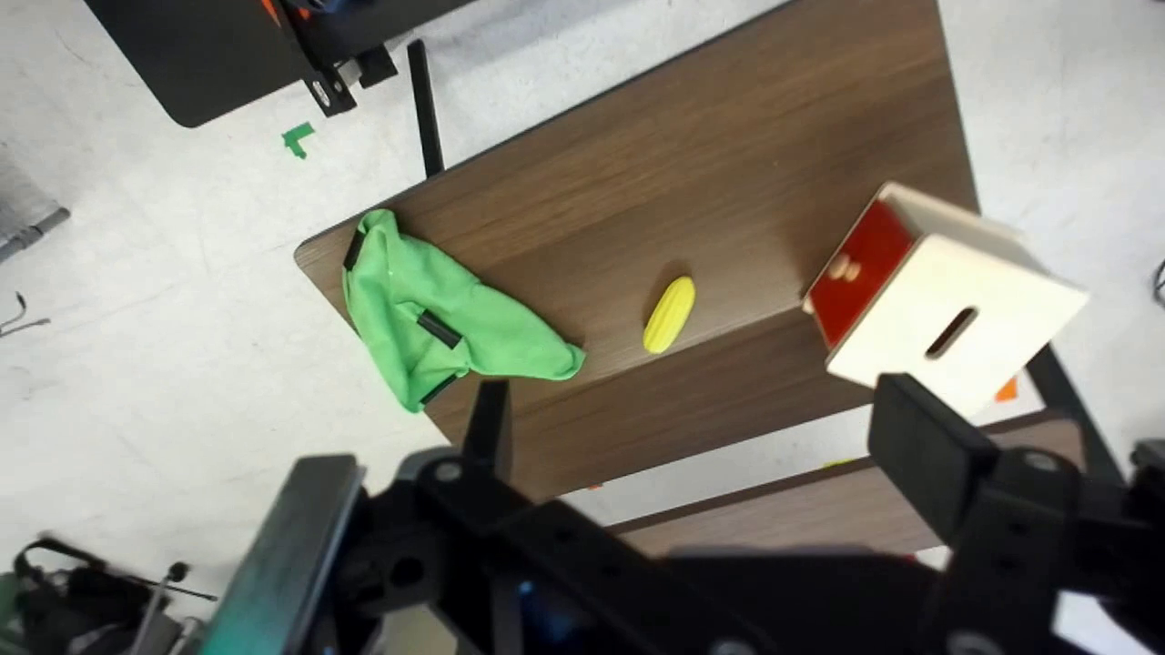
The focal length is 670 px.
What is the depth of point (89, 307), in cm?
158.5
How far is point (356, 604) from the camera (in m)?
0.106
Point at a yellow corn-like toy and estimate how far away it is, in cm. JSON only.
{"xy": [670, 316], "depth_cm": 65.0}
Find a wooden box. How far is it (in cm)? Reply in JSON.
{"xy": [966, 313], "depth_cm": 51.5}
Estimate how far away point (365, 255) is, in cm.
66.4
